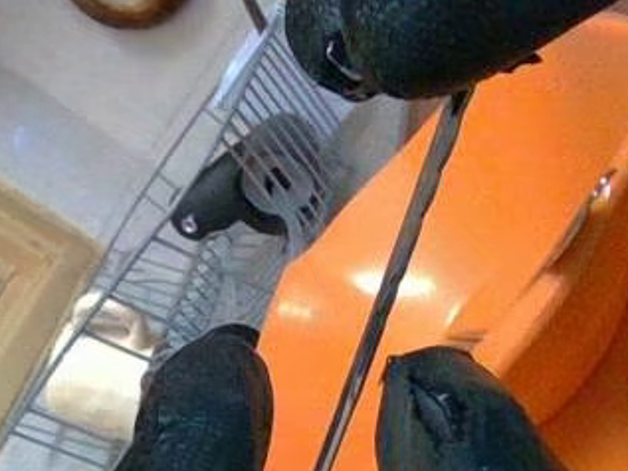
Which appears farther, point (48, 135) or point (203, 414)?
point (48, 135)

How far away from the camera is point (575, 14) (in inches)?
3.08

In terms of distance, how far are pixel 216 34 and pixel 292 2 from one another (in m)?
0.775

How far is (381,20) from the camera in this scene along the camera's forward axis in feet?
0.252

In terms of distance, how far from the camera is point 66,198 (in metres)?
0.816

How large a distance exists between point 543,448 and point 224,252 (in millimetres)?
646

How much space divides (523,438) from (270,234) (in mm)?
499

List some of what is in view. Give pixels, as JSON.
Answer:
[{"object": "thin metal utensil", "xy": [395, 264]}]

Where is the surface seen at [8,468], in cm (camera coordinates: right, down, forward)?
(-23.1, 17.6, 57.7)

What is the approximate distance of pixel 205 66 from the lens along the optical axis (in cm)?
86.5

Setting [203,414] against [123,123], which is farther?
[123,123]

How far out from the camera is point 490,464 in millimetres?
69

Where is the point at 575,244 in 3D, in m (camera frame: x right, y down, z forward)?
(0.057, 0.002, 0.181)

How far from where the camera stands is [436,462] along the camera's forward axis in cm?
7.3

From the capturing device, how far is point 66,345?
54.7cm

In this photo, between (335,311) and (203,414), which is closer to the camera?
(203,414)

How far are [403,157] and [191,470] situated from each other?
30.4 cm

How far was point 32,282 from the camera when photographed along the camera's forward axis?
74.9cm
